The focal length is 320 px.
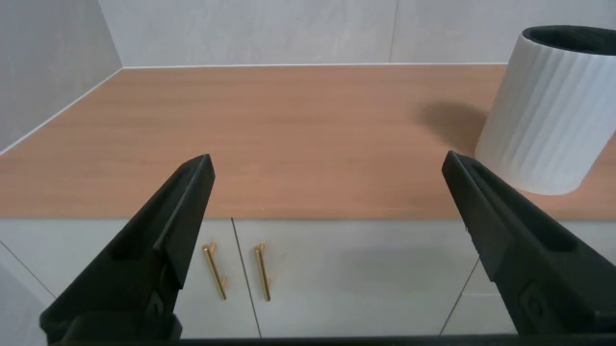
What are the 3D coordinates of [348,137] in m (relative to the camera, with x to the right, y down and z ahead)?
(0.078, -0.073, 0.574)

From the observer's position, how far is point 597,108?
361mm

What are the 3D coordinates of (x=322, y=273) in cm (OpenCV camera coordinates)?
(2.9, 16.6, 54.4)

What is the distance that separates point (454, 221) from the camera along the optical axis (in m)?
0.445

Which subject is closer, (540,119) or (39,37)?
(540,119)

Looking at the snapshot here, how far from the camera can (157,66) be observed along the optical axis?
0.918 meters

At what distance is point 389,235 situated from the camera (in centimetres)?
46.9

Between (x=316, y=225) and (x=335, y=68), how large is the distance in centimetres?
57.7

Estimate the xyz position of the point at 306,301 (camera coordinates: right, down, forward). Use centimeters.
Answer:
(0.1, 24.2, 61.2)

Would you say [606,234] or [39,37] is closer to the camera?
[606,234]

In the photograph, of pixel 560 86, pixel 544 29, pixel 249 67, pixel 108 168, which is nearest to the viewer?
pixel 560 86

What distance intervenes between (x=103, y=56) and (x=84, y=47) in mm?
63

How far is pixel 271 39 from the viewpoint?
0.862 m

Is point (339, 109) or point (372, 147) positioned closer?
point (372, 147)

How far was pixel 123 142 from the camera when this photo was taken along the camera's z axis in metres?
0.575

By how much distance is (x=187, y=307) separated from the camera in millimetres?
643

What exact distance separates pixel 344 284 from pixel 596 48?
0.498 m

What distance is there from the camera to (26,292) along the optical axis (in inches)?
23.70

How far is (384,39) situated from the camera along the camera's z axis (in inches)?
33.73

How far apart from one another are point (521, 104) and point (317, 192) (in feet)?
0.964

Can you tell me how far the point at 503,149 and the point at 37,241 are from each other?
0.745 meters

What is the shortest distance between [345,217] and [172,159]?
30.7cm

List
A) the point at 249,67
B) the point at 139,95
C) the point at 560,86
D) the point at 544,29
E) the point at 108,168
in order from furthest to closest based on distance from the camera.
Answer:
1. the point at 249,67
2. the point at 139,95
3. the point at 108,168
4. the point at 544,29
5. the point at 560,86
